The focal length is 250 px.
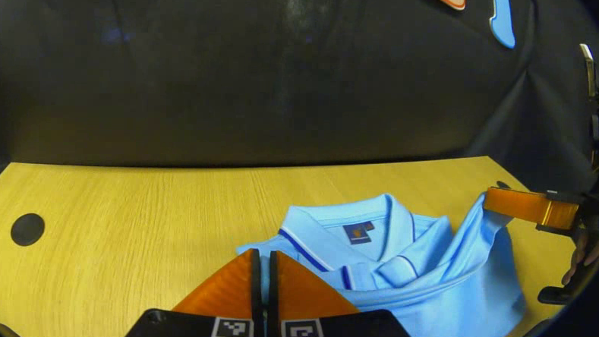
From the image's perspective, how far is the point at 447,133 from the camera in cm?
40.4

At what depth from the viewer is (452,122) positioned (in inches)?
15.22

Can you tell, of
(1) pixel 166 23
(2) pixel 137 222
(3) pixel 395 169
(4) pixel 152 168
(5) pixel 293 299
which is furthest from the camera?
(3) pixel 395 169

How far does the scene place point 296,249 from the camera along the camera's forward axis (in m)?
0.223

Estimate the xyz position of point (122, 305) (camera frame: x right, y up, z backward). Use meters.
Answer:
(-0.132, -0.129, -0.123)

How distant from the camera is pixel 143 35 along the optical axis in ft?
0.473

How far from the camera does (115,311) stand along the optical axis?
115 millimetres

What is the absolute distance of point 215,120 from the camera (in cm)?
23.2

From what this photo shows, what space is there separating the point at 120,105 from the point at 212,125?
100 millimetres

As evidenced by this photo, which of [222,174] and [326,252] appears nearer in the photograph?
[326,252]

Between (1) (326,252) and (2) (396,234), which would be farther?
(2) (396,234)

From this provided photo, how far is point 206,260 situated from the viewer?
0.188 meters

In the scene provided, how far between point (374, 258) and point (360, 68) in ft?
0.771

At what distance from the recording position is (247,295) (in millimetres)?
93

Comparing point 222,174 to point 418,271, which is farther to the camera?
point 222,174

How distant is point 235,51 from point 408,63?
21.9cm

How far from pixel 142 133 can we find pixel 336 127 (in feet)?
0.744

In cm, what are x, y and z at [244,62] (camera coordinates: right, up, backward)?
(-4.9, 11.1, -20.0)

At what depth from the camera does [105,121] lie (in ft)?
0.601

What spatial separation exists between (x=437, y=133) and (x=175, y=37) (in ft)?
1.422

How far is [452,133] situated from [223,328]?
0.499 metres

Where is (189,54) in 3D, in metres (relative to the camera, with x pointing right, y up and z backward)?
(-0.094, 0.113, -0.174)

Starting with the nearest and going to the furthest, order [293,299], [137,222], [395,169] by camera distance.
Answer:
[293,299]
[137,222]
[395,169]
